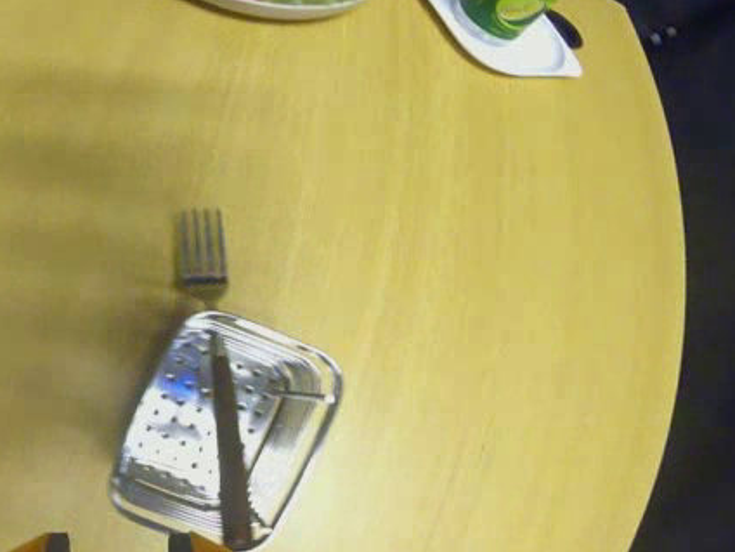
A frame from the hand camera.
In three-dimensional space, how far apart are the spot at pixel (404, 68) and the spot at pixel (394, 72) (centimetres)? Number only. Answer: 1.1
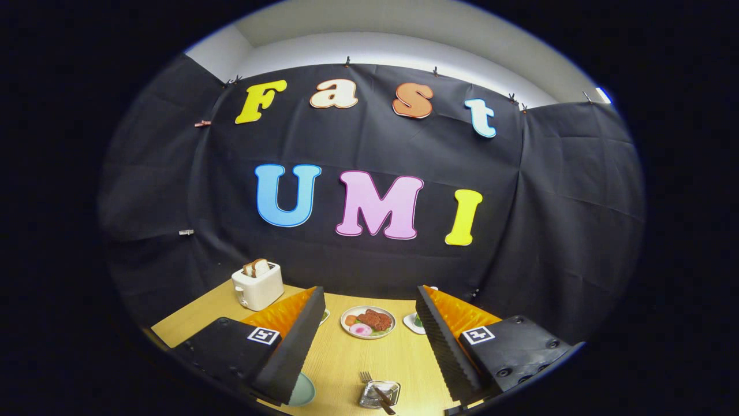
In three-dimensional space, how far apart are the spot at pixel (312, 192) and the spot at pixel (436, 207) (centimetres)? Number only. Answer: 56.5
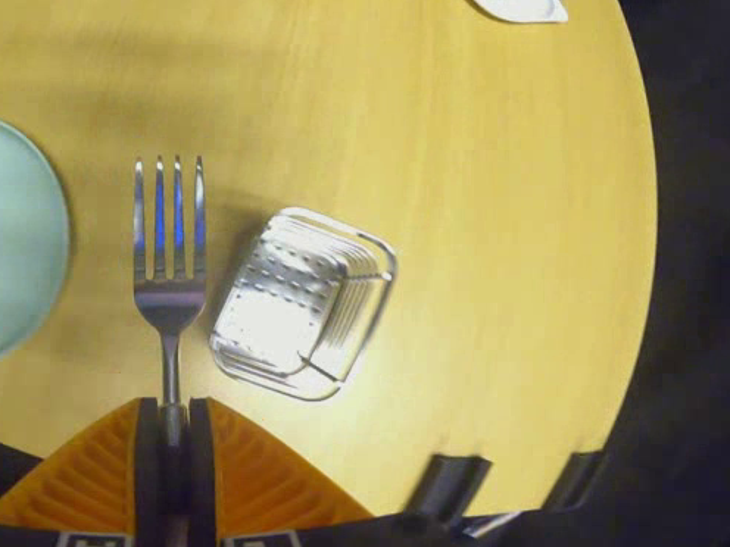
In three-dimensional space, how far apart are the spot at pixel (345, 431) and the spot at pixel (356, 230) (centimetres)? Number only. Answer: 16.4
